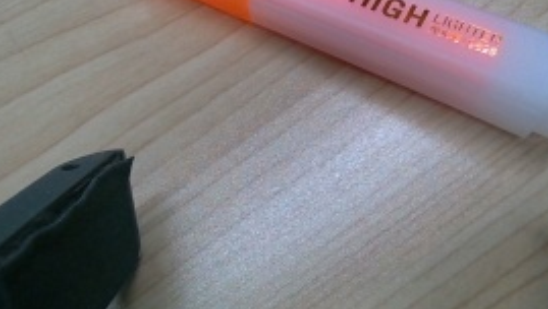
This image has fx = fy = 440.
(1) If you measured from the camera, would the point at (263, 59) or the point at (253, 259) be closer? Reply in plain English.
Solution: The point at (253, 259), I think.
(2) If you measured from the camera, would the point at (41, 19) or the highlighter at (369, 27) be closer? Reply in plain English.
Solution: The highlighter at (369, 27), I think.
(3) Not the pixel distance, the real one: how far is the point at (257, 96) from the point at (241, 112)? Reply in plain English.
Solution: Approximately 0.6 centimetres.
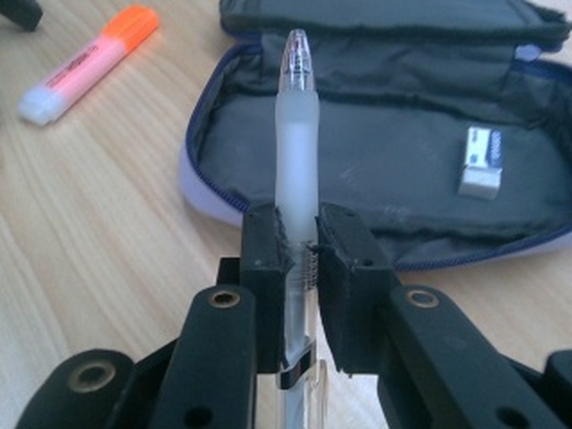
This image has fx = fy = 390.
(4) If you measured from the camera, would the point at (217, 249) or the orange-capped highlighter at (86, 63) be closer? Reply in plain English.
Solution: The point at (217, 249), I think.
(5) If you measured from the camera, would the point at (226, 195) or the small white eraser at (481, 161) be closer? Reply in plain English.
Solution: The point at (226, 195), I think.
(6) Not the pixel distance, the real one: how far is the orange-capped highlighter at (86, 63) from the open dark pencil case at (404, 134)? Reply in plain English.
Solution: Approximately 20.6 centimetres.
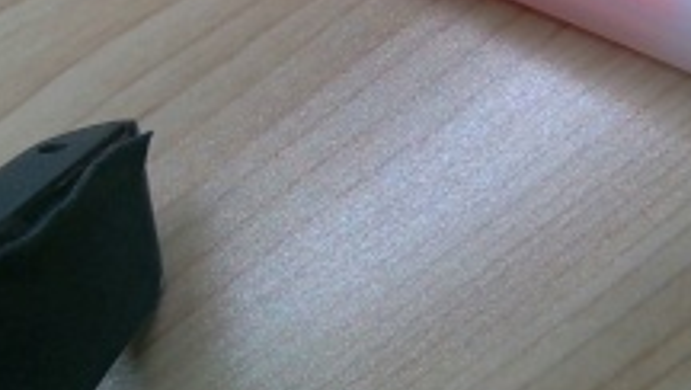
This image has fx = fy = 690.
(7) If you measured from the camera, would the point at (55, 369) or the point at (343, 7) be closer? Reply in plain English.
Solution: The point at (55, 369), I think.
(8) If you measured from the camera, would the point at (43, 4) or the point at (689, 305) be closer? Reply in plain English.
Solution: The point at (689, 305), I think.
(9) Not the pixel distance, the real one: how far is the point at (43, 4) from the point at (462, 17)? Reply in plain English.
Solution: Approximately 6.8 centimetres.
